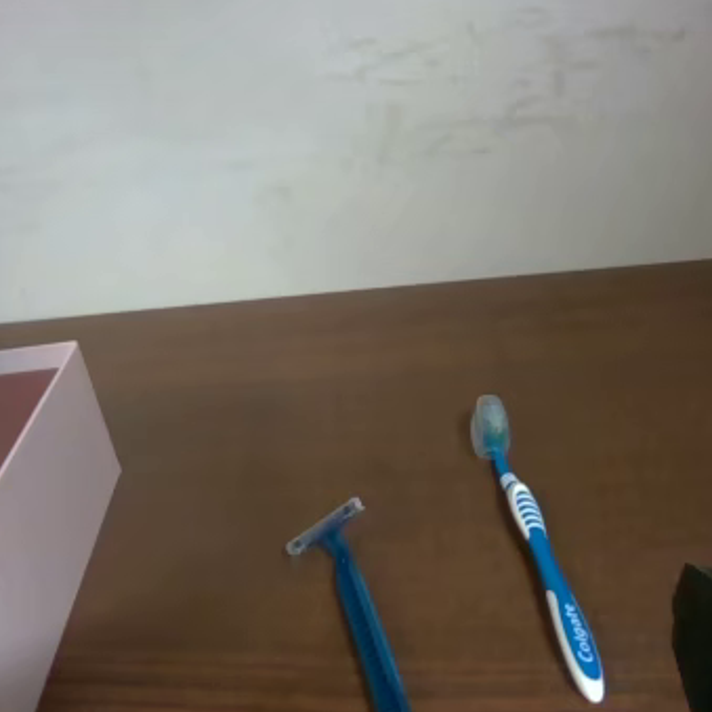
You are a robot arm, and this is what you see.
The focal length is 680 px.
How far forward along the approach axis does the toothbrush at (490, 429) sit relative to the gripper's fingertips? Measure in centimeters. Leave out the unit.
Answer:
26.3
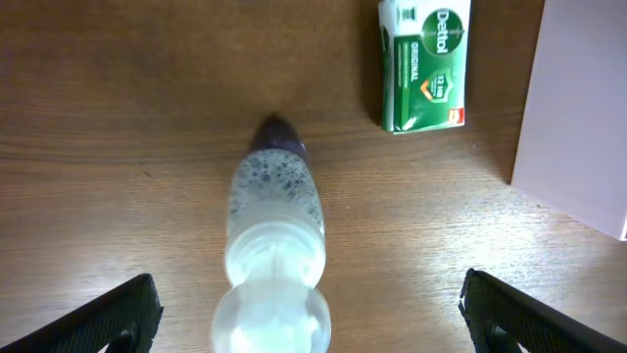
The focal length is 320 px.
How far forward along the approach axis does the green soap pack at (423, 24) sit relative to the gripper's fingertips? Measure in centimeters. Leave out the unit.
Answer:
15.0
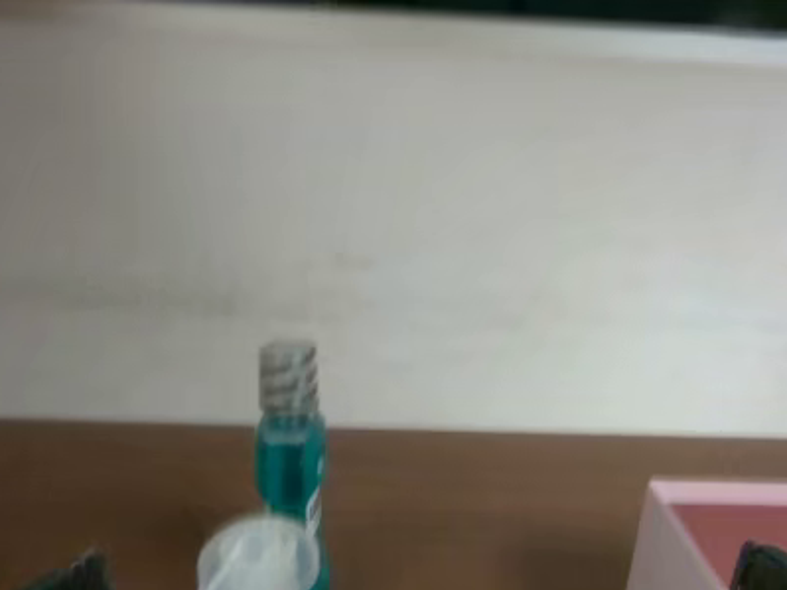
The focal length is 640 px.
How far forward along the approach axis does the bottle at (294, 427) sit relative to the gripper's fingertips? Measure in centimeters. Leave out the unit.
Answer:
21.6
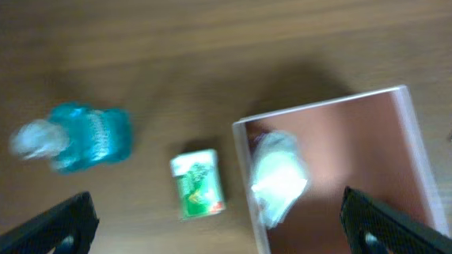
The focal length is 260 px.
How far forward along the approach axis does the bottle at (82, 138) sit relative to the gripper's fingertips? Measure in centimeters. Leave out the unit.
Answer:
17.7
